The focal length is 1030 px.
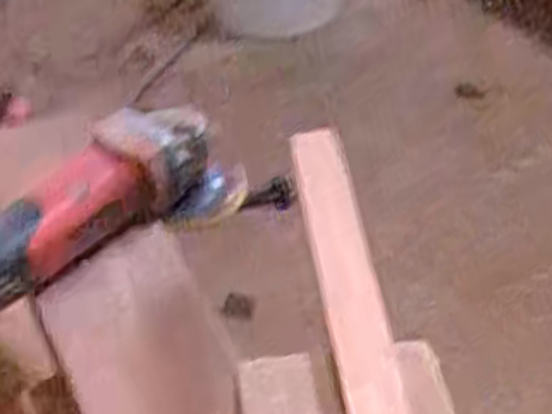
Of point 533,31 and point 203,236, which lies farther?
point 533,31

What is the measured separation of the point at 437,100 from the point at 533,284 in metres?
0.24

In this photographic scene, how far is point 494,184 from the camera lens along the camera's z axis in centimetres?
106.4

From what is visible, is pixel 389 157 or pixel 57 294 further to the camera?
pixel 389 157

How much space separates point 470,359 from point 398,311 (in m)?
0.08

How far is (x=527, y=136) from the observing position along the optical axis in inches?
44.43

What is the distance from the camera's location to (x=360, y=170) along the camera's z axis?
3.378 ft

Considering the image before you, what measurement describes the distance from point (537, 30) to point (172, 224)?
1.733ft

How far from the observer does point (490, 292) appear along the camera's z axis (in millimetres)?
978

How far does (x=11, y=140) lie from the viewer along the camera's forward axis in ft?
3.05

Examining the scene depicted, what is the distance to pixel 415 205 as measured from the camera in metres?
1.03

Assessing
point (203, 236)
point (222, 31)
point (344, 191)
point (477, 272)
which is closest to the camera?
point (344, 191)

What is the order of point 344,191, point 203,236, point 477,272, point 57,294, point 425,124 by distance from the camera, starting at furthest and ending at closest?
point 425,124
point 477,272
point 203,236
point 57,294
point 344,191

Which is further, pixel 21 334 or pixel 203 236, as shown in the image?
pixel 203 236

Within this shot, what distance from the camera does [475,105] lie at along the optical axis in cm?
114.0

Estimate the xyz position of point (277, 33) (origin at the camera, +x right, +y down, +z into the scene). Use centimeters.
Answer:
(0.2, -21.1, 125.7)

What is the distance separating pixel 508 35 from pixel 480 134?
12.1 centimetres

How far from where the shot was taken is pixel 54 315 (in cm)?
76.4

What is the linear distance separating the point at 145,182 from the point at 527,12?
0.56 m

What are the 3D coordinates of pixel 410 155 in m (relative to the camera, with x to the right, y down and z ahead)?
(0.135, -0.052, 1.055)

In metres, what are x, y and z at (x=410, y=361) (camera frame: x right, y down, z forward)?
(0.076, 0.088, 0.597)

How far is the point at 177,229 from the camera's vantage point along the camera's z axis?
0.83 meters

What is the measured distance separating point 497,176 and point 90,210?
19.08 inches
